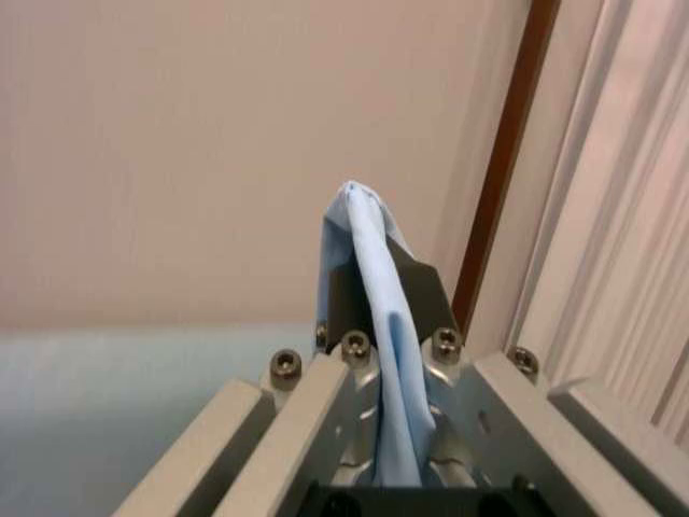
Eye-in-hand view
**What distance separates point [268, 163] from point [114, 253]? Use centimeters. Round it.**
23 centimetres

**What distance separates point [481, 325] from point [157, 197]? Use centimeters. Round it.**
85 centimetres

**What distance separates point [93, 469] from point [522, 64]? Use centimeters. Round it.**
77 centimetres

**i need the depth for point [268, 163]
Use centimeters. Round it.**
53 centimetres

